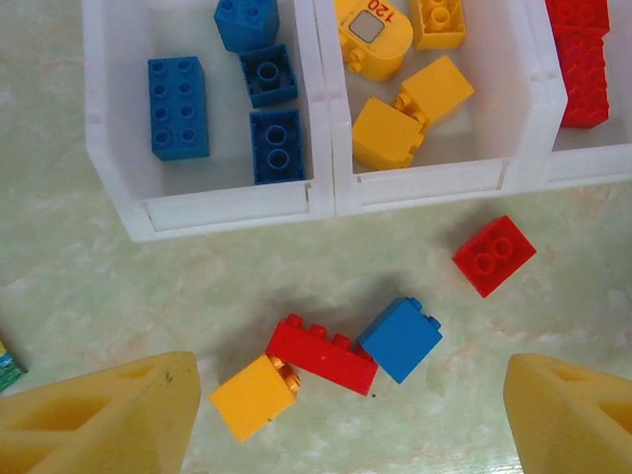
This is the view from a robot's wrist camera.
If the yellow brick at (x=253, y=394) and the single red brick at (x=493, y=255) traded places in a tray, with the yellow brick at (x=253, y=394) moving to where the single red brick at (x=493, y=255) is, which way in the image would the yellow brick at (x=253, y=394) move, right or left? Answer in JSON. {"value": "right"}
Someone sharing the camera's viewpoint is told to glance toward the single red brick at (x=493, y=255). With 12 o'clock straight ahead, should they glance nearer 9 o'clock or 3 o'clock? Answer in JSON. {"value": "3 o'clock"}
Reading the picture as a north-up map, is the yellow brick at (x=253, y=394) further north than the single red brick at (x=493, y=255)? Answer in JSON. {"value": "no"}
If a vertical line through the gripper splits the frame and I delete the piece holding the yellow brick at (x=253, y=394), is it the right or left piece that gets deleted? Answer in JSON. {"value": "left"}
